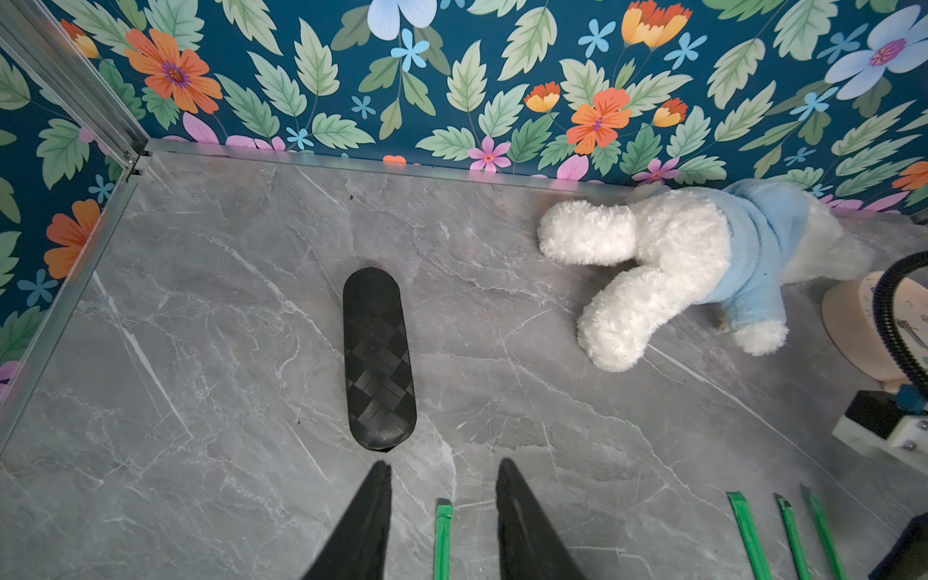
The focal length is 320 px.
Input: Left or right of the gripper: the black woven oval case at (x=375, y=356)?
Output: Left
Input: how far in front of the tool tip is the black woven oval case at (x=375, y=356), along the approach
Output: 0.177m
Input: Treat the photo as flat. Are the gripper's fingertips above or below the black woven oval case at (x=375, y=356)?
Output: Below
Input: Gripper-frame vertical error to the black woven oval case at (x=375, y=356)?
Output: 0.095m down
